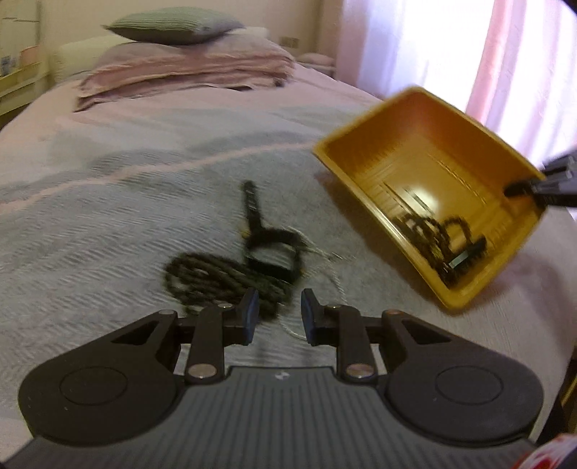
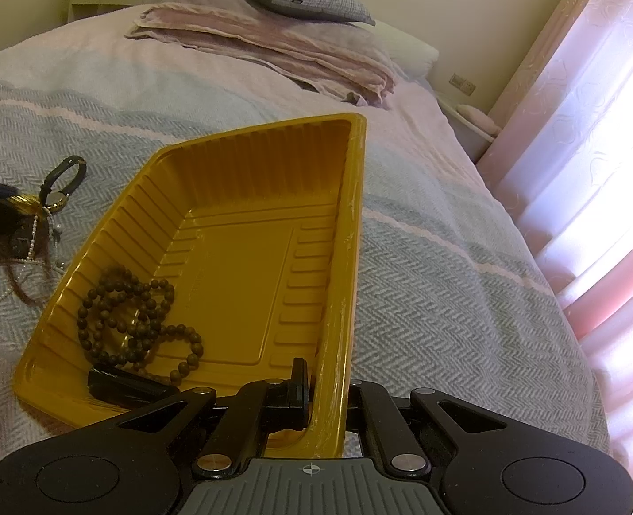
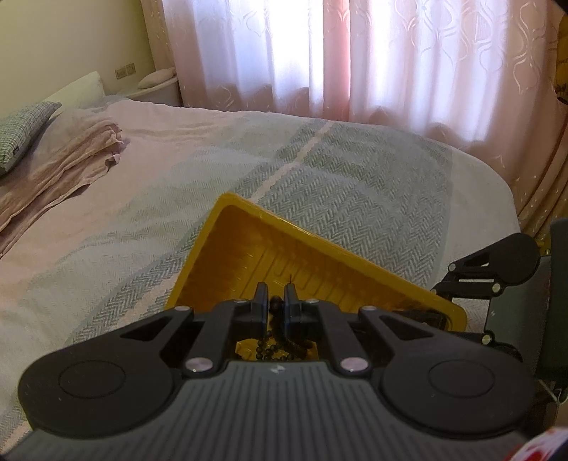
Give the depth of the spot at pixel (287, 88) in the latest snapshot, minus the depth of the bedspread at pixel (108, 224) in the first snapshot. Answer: 1017 millimetres
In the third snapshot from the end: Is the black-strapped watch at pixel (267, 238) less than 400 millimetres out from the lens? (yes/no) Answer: Yes
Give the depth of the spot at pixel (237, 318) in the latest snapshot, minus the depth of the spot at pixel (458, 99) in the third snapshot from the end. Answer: -961 millimetres
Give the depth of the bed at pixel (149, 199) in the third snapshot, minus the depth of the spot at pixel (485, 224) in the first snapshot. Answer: 251 millimetres
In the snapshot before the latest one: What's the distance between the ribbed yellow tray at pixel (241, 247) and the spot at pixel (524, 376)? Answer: Roughly 353 millimetres
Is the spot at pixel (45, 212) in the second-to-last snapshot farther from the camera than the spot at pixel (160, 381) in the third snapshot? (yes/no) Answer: Yes
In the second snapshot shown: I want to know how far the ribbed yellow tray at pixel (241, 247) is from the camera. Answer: Roughly 265 millimetres
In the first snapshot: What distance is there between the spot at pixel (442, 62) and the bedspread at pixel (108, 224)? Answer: Roughly 1609 millimetres
